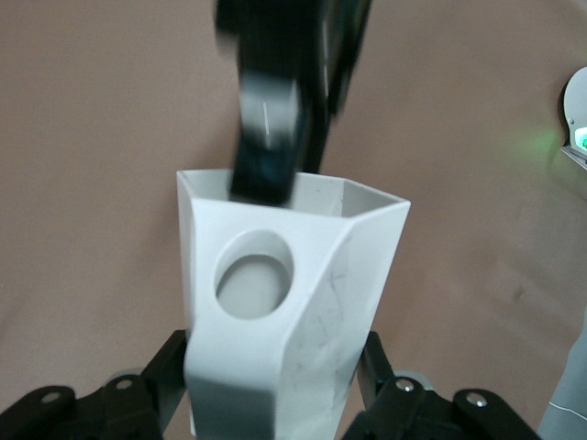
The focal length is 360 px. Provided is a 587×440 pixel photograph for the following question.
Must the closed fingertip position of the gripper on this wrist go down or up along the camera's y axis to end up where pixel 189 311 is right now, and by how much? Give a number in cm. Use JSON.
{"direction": "up", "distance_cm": 3.0}

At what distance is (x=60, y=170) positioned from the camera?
0.454 meters

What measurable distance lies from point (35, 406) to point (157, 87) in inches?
18.32

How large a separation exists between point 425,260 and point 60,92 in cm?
57.8

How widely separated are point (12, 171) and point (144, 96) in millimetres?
188

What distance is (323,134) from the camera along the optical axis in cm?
22.1

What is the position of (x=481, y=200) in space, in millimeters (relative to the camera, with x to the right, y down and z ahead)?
(318, -41, 605)

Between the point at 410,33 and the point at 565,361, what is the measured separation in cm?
64.8

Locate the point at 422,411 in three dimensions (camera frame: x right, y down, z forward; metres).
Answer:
(0.036, 0.053, 0.101)

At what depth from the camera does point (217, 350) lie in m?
0.122

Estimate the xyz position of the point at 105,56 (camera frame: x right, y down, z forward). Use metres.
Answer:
(-0.252, -0.222, 0.465)

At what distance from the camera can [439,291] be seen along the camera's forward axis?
1.925 feet

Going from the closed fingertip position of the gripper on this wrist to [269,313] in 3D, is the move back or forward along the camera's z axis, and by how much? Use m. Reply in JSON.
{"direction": "back", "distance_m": 0.034}

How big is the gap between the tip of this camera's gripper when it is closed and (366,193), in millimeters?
89

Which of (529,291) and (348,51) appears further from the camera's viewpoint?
(529,291)

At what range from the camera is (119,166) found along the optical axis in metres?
0.471

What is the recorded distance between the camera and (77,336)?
0.461 m

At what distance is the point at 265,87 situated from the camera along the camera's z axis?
13.4 centimetres

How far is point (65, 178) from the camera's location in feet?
1.496

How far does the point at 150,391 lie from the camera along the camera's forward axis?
11.8 cm

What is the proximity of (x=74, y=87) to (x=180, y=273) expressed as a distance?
279mm

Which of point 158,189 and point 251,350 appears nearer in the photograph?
point 251,350

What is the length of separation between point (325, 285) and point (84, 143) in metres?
0.456

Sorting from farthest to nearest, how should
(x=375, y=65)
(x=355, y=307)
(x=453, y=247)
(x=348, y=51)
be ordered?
(x=453, y=247) → (x=375, y=65) → (x=348, y=51) → (x=355, y=307)

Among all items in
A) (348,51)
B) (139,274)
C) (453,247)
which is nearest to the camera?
(348,51)

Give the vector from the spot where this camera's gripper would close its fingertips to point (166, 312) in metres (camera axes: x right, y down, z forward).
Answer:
(-0.168, 0.059, 0.322)

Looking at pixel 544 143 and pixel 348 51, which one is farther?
pixel 544 143
